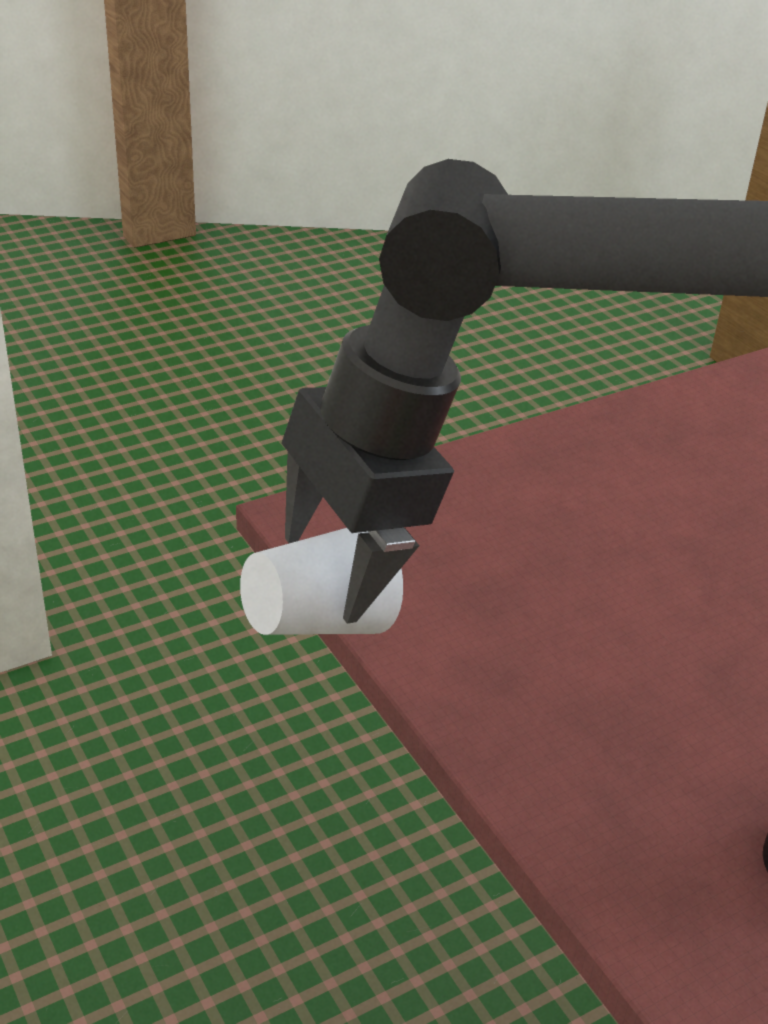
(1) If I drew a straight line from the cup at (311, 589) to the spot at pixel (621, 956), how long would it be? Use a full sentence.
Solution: A string stretched from the cup at (311, 589) to the spot at pixel (621, 956) would measure 0.300 m.
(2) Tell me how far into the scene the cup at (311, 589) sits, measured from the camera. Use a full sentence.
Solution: The cup at (311, 589) appears at a camera distance of 0.759 m.
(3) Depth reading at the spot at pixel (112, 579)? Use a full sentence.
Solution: The spot at pixel (112, 579) appears at a camera distance of 2.478 m.
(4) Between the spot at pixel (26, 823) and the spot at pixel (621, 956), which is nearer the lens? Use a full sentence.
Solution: Looking at the spot at pixel (621, 956) and the spot at pixel (26, 823), the camera sits closer to the spot at pixel (621, 956).
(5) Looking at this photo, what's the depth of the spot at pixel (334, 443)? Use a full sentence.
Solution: From where the picture was taken, the spot at pixel (334, 443) is about 0.713 m away.
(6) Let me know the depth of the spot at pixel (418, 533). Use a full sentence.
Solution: Measured from the camera, the spot at pixel (418, 533) is 1.131 m away.
